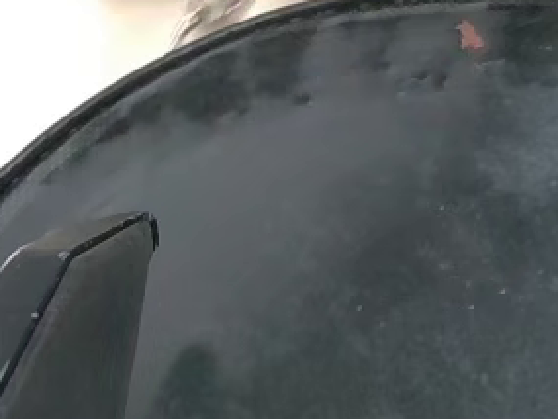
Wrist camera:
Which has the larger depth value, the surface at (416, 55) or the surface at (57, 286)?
The surface at (416, 55) is further.
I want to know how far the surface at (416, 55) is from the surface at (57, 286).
I get 8.4 cm.
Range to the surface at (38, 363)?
Approximately 6.9 cm.
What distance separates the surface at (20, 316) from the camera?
Looks like 7.2 cm.
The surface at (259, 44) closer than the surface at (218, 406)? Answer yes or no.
No.
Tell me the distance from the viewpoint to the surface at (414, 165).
12.7 cm.
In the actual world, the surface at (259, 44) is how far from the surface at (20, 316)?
Close to 9.3 cm.
